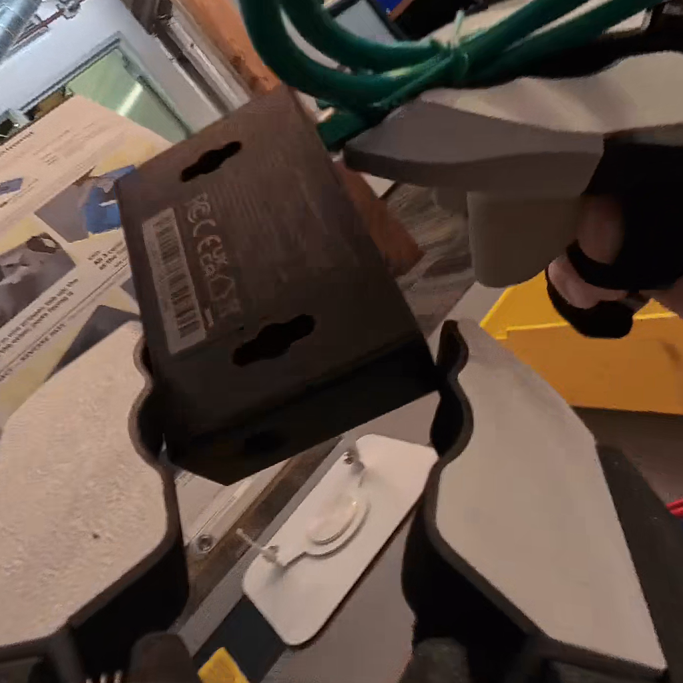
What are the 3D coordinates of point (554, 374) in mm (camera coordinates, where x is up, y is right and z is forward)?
(-27, 168, 446)

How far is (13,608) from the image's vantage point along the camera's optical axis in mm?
60

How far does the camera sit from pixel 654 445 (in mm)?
391

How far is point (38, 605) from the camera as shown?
0.060 metres

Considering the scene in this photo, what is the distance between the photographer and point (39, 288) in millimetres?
439

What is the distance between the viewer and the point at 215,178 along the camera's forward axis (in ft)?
0.418

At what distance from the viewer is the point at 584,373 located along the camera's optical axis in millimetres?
421

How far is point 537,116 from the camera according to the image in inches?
4.78

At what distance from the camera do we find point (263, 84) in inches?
116.05

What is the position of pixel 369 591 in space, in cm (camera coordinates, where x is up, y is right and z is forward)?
(-21.2, 2.1, 45.4)

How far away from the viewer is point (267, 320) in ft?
0.354
